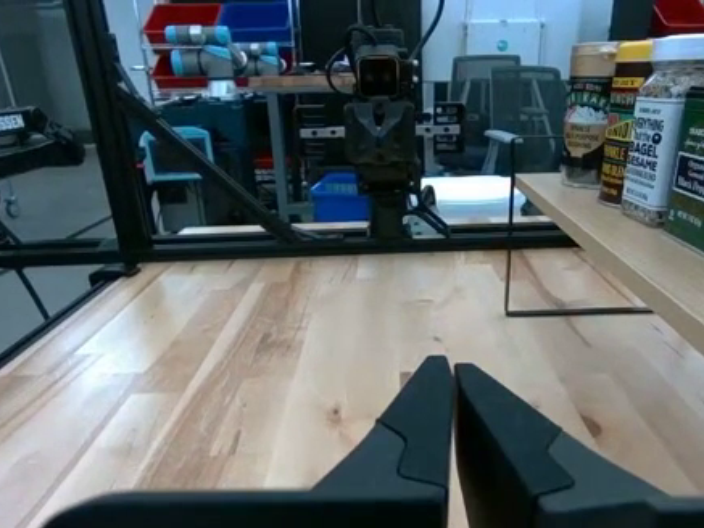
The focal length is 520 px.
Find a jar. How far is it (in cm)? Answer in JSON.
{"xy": [693, 57], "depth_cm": 28.7}
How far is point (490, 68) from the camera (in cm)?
362.0
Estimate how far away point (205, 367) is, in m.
0.467
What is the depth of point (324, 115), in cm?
58.5
